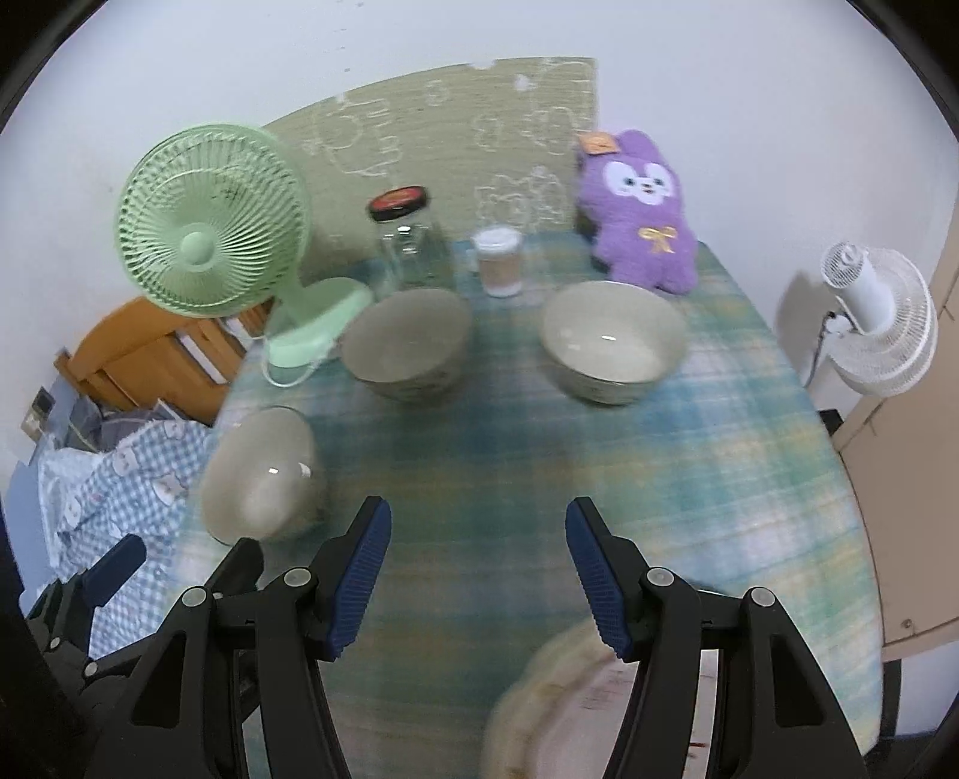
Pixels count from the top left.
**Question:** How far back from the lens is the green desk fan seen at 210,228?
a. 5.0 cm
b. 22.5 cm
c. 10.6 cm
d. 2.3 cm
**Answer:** b.

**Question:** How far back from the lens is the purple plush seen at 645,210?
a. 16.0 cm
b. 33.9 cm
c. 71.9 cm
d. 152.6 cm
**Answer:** b.

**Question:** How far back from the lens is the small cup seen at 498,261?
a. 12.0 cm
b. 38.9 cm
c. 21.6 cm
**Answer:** b.

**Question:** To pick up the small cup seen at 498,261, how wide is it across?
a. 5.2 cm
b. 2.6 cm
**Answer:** a.

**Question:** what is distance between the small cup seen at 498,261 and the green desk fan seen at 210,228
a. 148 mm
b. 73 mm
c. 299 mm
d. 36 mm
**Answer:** c.

